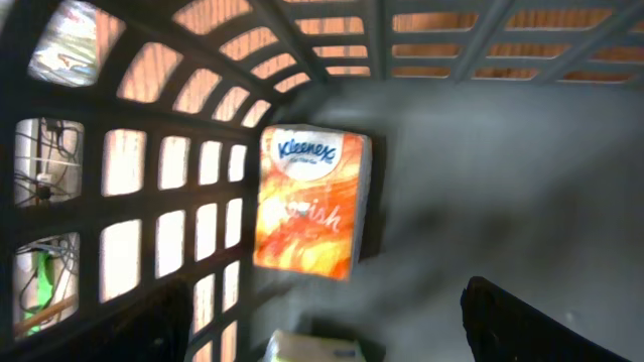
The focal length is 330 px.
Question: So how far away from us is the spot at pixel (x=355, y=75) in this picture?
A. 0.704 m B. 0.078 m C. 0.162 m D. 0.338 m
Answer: C

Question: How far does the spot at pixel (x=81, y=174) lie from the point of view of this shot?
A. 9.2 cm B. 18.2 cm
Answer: A

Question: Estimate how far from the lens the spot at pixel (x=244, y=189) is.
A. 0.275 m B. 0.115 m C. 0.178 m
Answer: C

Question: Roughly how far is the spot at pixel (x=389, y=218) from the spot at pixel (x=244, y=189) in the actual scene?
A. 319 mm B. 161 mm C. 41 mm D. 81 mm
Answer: D

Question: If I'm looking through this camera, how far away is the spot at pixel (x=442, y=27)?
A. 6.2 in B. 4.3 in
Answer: B

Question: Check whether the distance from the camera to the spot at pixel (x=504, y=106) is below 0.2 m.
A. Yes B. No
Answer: A

